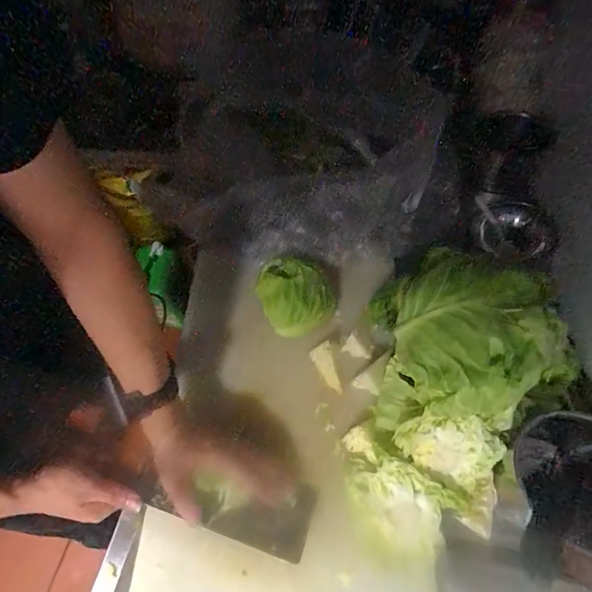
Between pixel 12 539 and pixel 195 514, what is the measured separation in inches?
43.41

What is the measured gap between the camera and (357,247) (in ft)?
1.952

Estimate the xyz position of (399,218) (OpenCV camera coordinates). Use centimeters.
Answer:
(14.9, -11.2, 53.7)

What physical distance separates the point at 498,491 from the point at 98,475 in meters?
0.471

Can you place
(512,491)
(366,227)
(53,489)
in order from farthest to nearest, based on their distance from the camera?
(366,227) > (512,491) > (53,489)

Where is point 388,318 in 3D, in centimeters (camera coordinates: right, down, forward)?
(13.7, 3.3, 55.4)

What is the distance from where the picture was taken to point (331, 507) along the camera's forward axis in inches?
17.03

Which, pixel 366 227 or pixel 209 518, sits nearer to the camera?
pixel 209 518

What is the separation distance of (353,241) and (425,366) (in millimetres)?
242

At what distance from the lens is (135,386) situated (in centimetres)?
43.7

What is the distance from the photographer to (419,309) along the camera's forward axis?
44.2 cm

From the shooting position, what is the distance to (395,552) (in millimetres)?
406

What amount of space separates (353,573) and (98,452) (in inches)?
12.37

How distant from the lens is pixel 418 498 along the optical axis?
0.435 metres

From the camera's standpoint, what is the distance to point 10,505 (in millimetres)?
385

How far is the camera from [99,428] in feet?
1.412

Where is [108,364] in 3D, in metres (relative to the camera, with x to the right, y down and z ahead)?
(-0.218, 0.080, 0.434)

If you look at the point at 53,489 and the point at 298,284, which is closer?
the point at 53,489

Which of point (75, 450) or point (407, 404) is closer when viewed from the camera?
point (75, 450)

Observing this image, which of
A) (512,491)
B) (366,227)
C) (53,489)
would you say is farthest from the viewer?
(366,227)

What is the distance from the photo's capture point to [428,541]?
1.356ft

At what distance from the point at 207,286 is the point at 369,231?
295 millimetres

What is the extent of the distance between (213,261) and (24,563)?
1.129 metres
